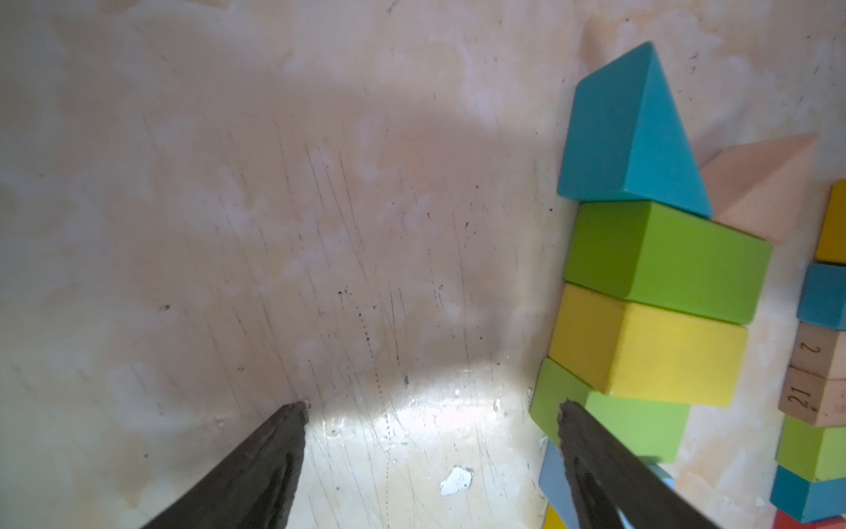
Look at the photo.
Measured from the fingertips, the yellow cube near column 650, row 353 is 0.076 meters away.
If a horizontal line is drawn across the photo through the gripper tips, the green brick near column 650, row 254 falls above it.
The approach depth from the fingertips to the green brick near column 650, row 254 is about 0.019 meters.
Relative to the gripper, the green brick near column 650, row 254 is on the right.
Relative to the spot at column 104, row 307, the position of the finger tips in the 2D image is lower.
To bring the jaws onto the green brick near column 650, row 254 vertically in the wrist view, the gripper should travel 0.047 meters up.
